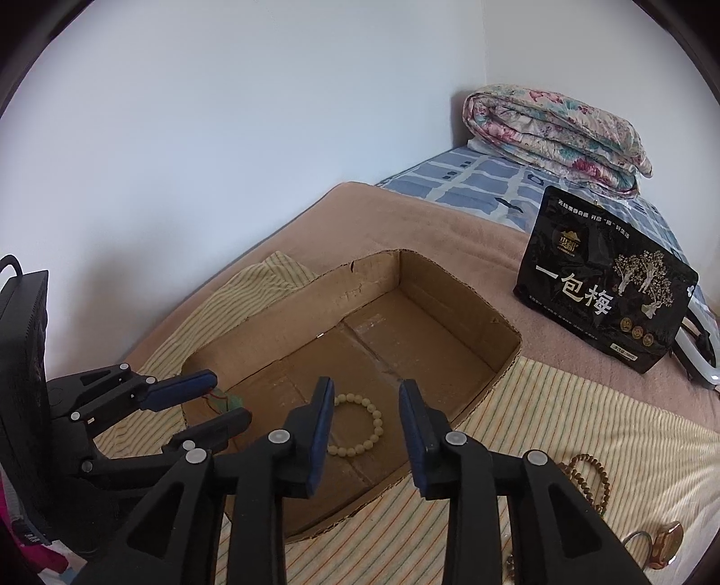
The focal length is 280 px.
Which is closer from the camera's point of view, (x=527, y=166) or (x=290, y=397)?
(x=290, y=397)

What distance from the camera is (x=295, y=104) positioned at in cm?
36.5

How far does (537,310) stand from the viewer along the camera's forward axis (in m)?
0.303

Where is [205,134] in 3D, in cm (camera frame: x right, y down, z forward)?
(-21.8, -24.9, 28.1)

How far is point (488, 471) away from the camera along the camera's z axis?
0.060 meters

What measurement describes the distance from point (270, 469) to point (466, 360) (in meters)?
0.233

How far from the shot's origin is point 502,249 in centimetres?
39.1

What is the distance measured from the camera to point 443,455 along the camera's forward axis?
73 millimetres

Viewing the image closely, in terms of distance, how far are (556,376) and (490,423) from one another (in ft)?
0.317

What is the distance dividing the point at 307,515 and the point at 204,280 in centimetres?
37.2

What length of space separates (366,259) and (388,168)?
506mm

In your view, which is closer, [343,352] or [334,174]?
[343,352]

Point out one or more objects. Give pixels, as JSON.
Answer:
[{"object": "cream bead bracelet", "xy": [360, 425]}]

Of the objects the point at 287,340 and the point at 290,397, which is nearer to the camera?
the point at 290,397

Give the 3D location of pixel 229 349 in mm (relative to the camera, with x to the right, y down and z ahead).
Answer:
(-121, 34, 230)

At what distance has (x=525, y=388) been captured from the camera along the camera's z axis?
0.234 meters

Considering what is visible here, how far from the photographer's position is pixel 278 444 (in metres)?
0.074

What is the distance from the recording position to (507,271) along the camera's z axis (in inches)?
14.06
